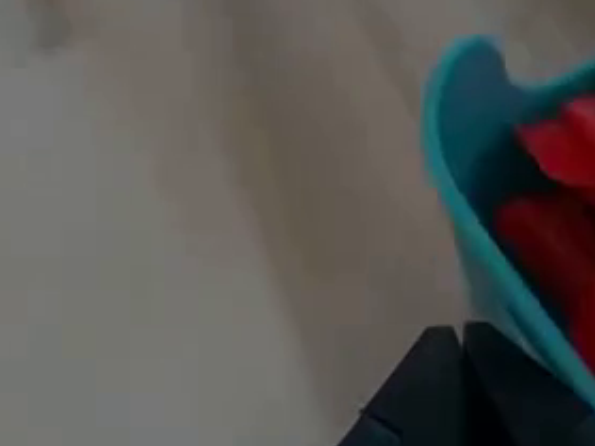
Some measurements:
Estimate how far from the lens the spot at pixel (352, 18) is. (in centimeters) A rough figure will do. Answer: Somewhere near 20 cm.
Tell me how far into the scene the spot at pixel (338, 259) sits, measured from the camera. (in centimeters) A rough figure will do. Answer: Depth: 16 cm.
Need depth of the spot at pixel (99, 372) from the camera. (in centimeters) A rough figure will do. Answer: That's 16 cm.
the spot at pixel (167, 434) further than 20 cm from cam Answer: no
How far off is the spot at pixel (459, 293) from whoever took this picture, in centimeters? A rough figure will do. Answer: Depth: 15 cm.
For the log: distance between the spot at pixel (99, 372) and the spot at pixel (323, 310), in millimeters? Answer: They're about 51 mm apart.
